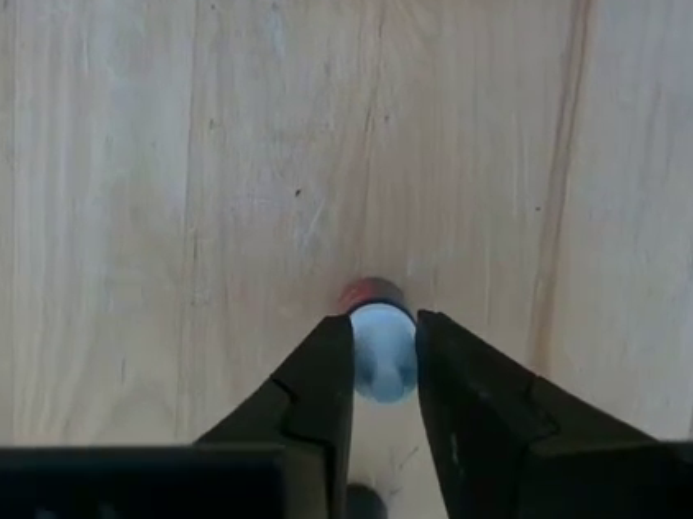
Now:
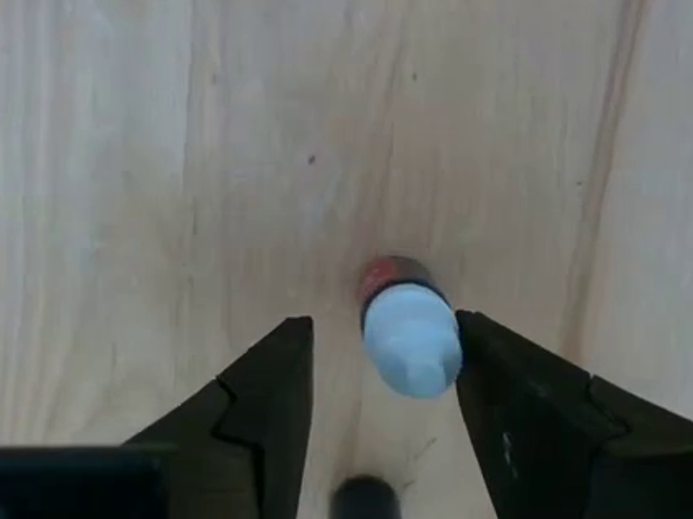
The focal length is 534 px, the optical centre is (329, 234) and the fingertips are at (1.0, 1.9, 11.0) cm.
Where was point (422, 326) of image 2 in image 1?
[387, 339]
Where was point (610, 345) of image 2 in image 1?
[576, 353]
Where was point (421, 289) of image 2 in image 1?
[389, 308]
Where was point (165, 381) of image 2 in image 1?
[169, 394]
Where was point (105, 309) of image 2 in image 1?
[116, 329]
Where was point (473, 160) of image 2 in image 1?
[441, 190]
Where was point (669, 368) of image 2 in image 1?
[633, 375]
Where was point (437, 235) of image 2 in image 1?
[411, 258]
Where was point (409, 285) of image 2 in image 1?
[378, 305]
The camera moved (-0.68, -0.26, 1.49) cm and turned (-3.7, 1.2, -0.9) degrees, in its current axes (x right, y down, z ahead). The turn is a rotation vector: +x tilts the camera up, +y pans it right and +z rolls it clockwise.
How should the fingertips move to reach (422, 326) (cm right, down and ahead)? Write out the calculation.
Match in image 1: (387, 339)
Lens distortion: small
Without the rotation = (387, 339) rotated by (3.7, -1.2, 0.9) degrees = (374, 304)
Parallax in x = 374 - 422 = -48 px
Pixels from centre = 374 - 329 = 45 px
Depth = (focal length × move right - pixels from centre × move ahead) / parallax = (534 × (-0.68) - 45 × 1.49) / (-48) = (-363.12 - 67.05) / (-48) = -430.17 / (-48) = 9.0 cm
Right of the camera = (x - centre x) × depth / focal length = (422 - 329) × 9.0 / 534 = 1.6 cm
Down from the camera = (y - centre y) × depth / focal length = (326 - 234) × 9.0 / 534 = 1.6 cm
Offset = (right, down, depth) - fingertips = (1.6, 1.6, 9.0) - (1.0, 1.9, 11.0) = (0.6, -0.3, -2.0) cm
Between the fingers? maybe
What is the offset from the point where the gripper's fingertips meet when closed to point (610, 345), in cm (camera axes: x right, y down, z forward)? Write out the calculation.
Match in image 1: (576, 353)
Lens distortion: small
Without the rotation = (576, 353) rotated by (3.7, -1.2, 0.9) degrees = (558, 320)
Parallax in x = 558 - 610 = -52 px
Pixels from centre = 558 - 329 = 229 px
Depth = (focal length × move right - pixels from centre × move ahead) / parallax = (534 × (-0.68) - 229 × 1.49) / (-52) = (-363.12 - 341.21) / (-52) = -704.33 / (-52) = 13.5 cm
Right of the camera = (x - centre x) × depth / focal length = (610 - 329) × 13.5 / 534 = 7.1 cm
Down from the camera = (y - centre y) × depth / focal length = (345 - 234) × 13.5 / 534 = 2.8 cm
Offset = (right, down, depth) - fingertips = (7.1, 2.8, 13.5) - (1.0, 1.9, 11.0) = (6.1, 0.9, 2.5) cm
Between the fingers? no
